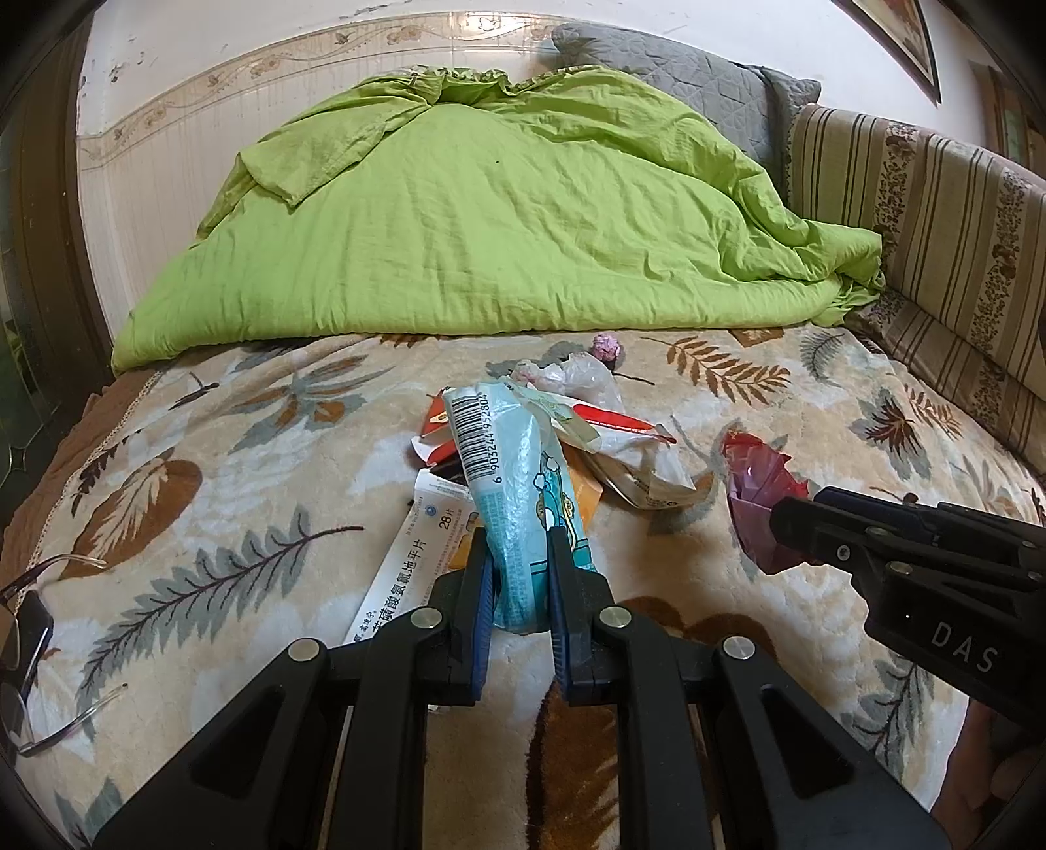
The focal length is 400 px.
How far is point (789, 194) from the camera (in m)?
0.62
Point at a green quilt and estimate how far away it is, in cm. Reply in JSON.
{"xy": [433, 202], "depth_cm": 42.1}
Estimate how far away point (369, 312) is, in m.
0.40
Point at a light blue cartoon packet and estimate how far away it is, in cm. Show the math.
Pixel: (510, 452)
Edge pixels: (496, 382), (547, 610)
Span in pixels = sqrt((547 - 496)**2 + (610 - 382)**2) = 234 px
True span ~ 6.6 cm
Distance = focal length * true span / span in pixels = 400 * 6.6 / 234 = 11.3 cm
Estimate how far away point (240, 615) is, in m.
0.16
